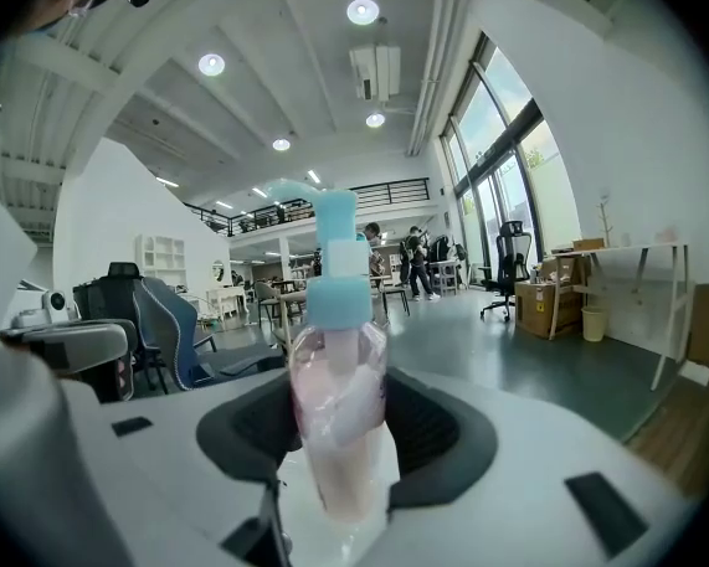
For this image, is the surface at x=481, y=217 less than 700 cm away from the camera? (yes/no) Yes
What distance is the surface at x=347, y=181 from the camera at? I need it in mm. 5812 mm
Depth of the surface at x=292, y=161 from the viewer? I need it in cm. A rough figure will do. 566 cm
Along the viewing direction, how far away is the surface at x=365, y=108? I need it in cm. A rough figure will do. 413 cm
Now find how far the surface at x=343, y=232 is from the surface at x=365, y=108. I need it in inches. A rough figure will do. 251 in
